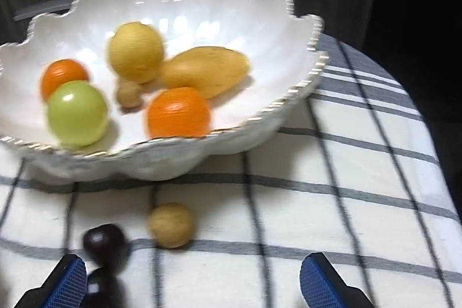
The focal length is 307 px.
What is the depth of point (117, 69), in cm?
24.3
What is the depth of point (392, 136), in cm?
22.1
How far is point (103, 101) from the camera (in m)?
0.207
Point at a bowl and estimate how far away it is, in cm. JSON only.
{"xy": [288, 29], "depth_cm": 23.9}
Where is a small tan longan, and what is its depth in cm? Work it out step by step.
Pixel: (171, 225)
Edge pixels: (147, 228), (196, 224)
Span in pixels = √((196 − 147)² + (228 − 224)²) = 49 px
Physical span ≈ 2.7 cm
Distance = focal length × physical span ÷ span in pixels = 307 × 2.7 ÷ 49 = 16.9 cm
